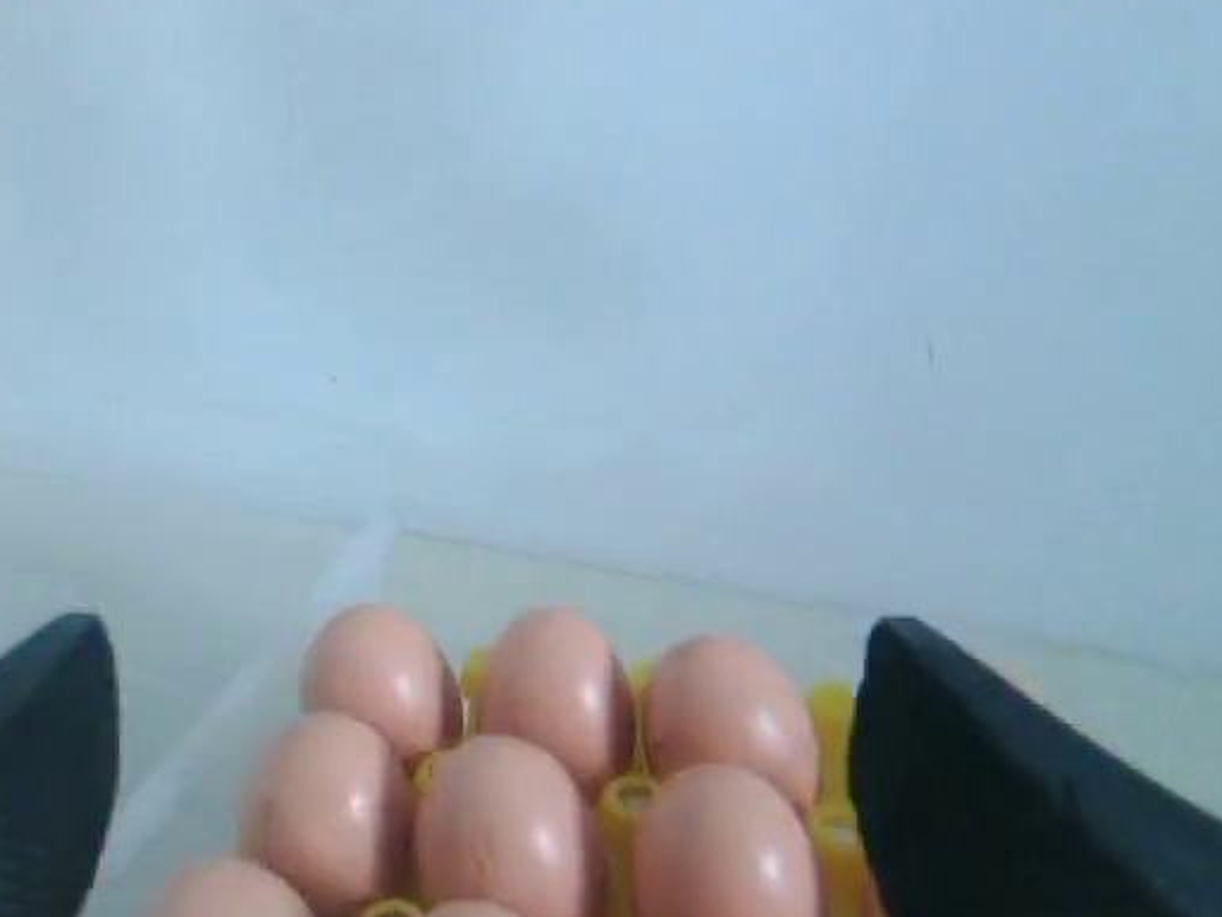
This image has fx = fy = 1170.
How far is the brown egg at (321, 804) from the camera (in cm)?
27.3
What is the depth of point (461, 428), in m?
0.465
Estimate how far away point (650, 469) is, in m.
0.442
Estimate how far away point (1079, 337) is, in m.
0.367
